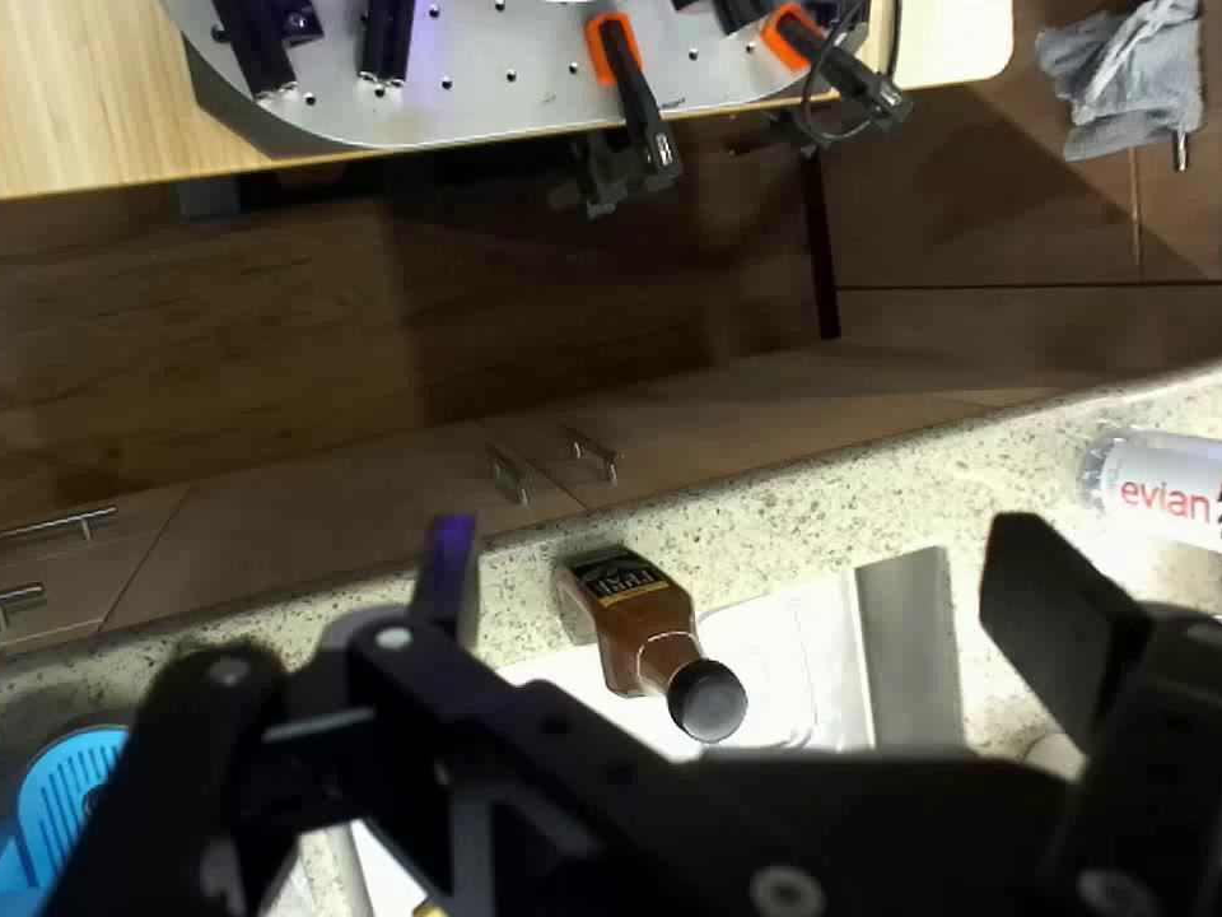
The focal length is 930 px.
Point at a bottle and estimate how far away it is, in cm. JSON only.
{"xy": [638, 606], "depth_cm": 56.7}
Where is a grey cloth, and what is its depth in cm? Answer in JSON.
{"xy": [1119, 61], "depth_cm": 84.2}
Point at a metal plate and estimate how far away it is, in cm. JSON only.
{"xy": [508, 55], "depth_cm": 56.0}
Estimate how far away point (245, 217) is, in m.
1.400
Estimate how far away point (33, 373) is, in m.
1.367
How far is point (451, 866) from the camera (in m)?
0.101
